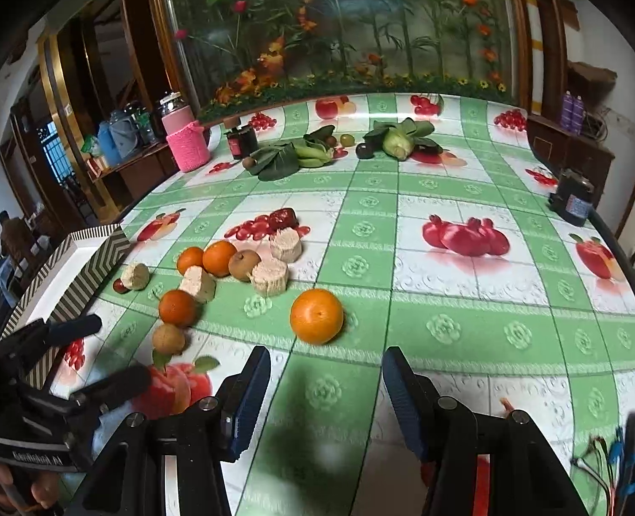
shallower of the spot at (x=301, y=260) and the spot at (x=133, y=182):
the spot at (x=301, y=260)
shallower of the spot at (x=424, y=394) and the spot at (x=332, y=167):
the spot at (x=424, y=394)
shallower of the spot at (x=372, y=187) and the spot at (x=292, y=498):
the spot at (x=292, y=498)
